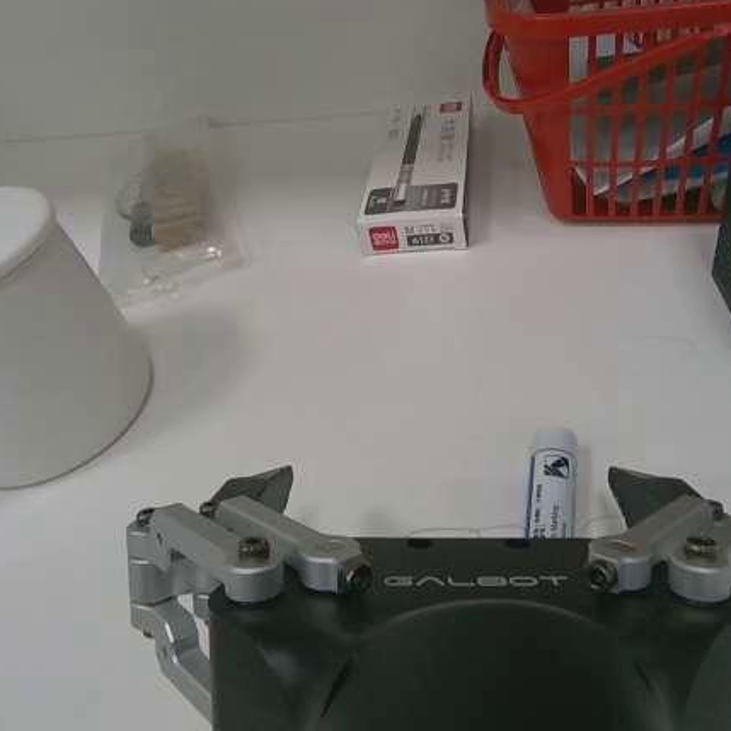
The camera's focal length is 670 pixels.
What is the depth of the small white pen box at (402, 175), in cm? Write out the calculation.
Real span ≈ 5.8 cm
Edges: (368, 175), (465, 177)
Span in the image = √((465 − 368)² + (177 − 175)²) = 97 px
Distance = focal length × real span ÷ span in the image = 670 × 5.8 ÷ 97 = 40.1 cm
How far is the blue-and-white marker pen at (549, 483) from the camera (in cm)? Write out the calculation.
Real span ≈ 1.6 cm
Edges: (529, 483), (576, 483)
Span in the image = 576 − 529 = 47 px
Distance = focal length × real span ÷ span in the image = 670 × 1.6 ÷ 47 = 22.8 cm
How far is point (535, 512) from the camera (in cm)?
21.8
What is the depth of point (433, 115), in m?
0.438
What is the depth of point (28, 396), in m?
0.254
